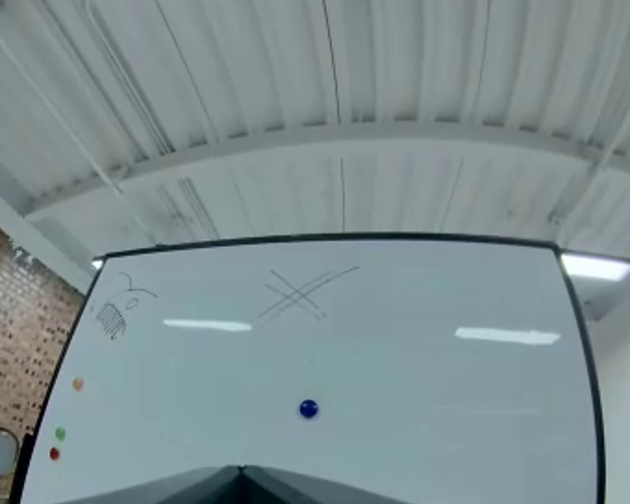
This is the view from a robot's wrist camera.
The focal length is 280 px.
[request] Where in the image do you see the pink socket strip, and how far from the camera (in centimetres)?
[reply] not in frame
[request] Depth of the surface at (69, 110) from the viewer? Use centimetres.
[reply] 142.6 cm
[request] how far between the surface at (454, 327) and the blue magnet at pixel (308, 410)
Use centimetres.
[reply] 29.9 cm
